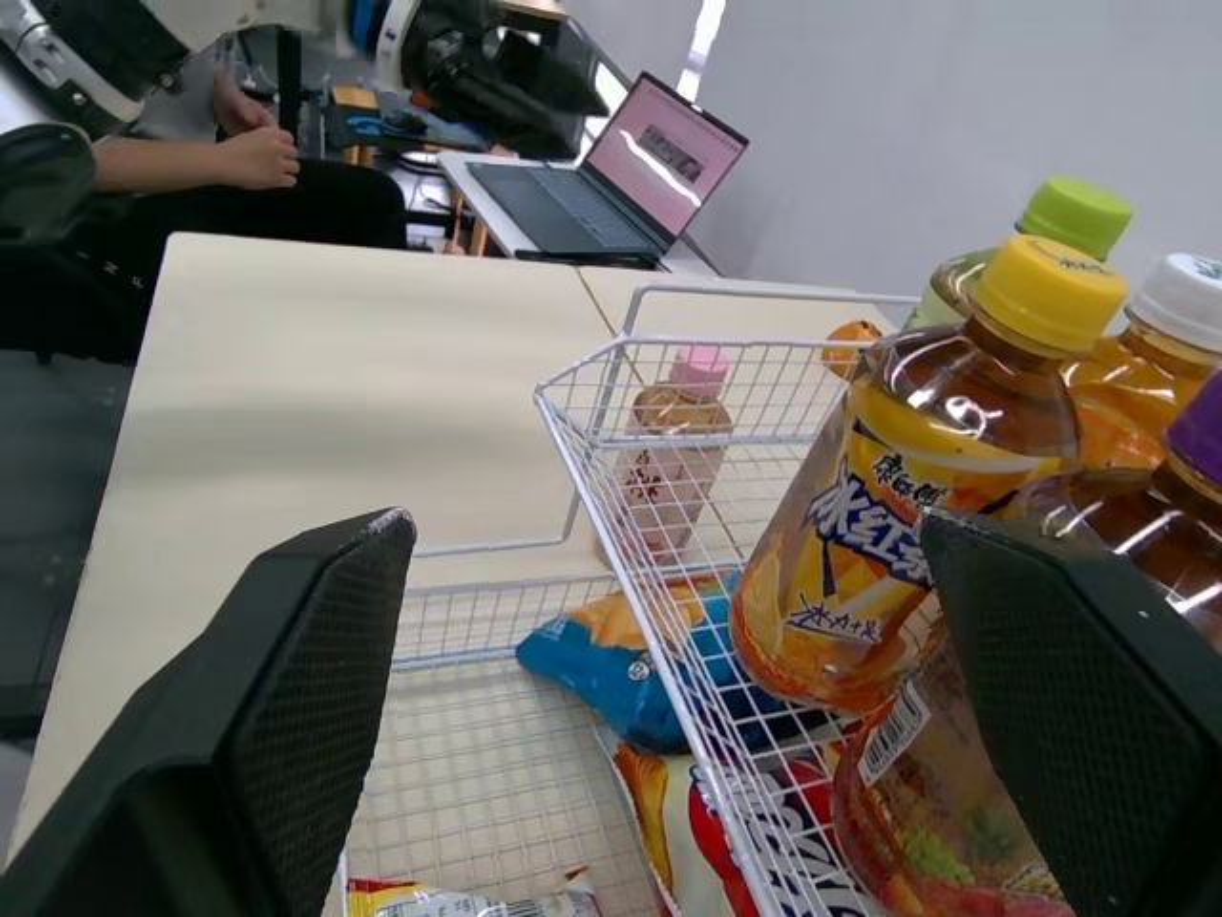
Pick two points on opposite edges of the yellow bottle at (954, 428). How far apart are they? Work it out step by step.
True span ≈ 14.6 cm
Endpoints: (757, 676), (1090, 258)
Span in the image = √((1090 - 757)² + (676 - 258)²) = 534 px
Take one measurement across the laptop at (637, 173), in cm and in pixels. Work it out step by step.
True span ≈ 33.7 cm
Endpoints: (526, 232), (727, 126)
Span in the image = √((727 - 526)² + (232 - 126)²) = 227 px
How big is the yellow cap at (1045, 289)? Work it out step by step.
True span ≈ 2.8 cm
Endpoints: (994, 259), (1105, 326)
Span in the image = √((1105 - 994)² + (326 - 259)²) = 130 px
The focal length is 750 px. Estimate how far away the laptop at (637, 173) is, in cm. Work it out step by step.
Distance = focal length × true span / span in the image = 750 × 33.7 / 227 = 111.3 cm
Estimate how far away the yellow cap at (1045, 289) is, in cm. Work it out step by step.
Distance = focal length × true span / span in the image = 750 × 2.8 / 130 = 16.2 cm
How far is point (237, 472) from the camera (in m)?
0.451
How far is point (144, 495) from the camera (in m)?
0.421
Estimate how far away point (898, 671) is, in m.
0.222
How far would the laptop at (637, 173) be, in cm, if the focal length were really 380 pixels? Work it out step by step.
Distance = focal length × true span / span in the image = 380 × 33.7 / 227 = 56.4 cm
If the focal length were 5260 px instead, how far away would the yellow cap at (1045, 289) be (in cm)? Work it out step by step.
Distance = focal length × true span / span in the image = 5260 × 2.8 / 130 = 113.3 cm
